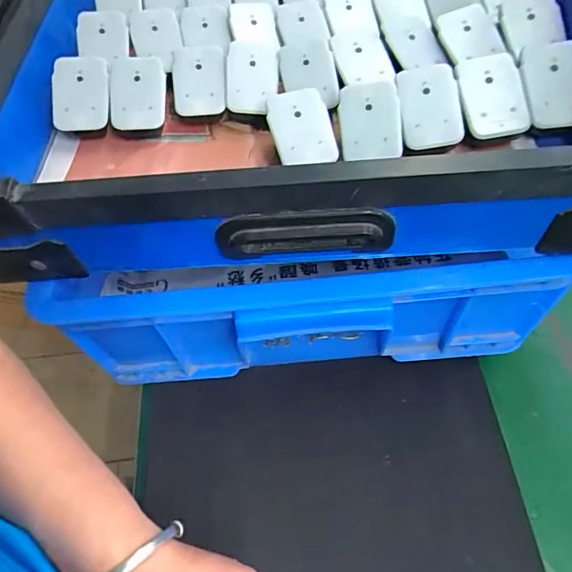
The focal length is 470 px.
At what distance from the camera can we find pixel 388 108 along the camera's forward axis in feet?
1.148

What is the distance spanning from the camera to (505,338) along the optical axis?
41.3 cm

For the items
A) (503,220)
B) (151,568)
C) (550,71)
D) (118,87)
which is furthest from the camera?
(118,87)

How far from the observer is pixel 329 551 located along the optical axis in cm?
36.6

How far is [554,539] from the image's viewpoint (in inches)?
14.46

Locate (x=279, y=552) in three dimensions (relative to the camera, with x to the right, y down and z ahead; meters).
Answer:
(-0.005, 0.209, 0.368)

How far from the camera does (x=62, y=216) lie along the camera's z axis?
0.267m

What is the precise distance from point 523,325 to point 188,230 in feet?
0.958

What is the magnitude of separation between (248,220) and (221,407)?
203mm

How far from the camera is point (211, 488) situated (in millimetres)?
387

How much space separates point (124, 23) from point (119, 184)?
0.268m

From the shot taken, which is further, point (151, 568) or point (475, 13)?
point (475, 13)

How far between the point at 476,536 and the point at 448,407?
9.9 centimetres

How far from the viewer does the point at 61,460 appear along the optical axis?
23.9cm

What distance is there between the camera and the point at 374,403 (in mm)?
410

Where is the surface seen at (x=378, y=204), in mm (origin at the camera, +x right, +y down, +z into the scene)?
(52, -46, 265)

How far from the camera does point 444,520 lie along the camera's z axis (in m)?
0.364

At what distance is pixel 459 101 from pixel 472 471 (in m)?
0.294

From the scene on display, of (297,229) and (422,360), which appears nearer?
(297,229)

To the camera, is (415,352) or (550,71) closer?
(550,71)

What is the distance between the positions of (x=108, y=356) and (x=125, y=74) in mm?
239

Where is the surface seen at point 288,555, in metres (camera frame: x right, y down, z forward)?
(0.002, 0.211, 0.366)

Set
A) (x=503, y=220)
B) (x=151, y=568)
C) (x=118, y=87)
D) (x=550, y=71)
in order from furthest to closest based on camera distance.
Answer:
(x=118, y=87) → (x=550, y=71) → (x=503, y=220) → (x=151, y=568)
